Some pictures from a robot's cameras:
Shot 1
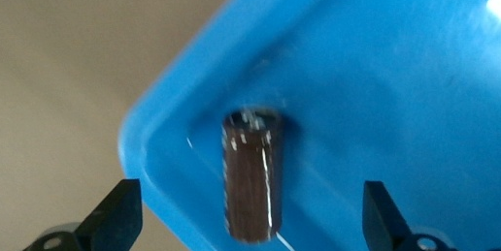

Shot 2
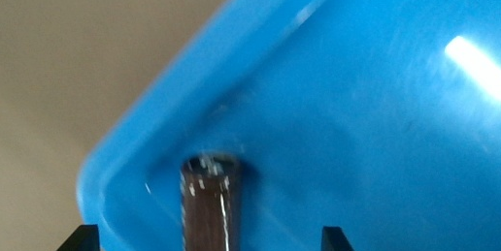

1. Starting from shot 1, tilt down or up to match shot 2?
up
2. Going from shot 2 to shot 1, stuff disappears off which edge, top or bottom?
top
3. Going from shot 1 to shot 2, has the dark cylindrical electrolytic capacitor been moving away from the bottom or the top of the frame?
the top
